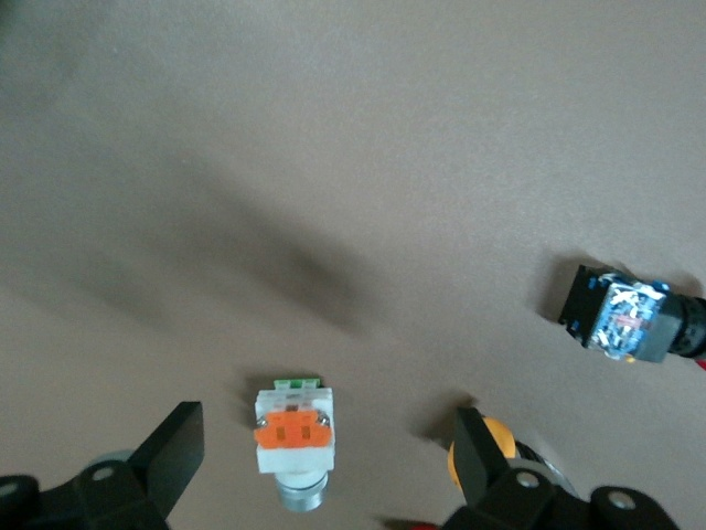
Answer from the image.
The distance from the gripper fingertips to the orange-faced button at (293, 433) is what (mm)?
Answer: 40
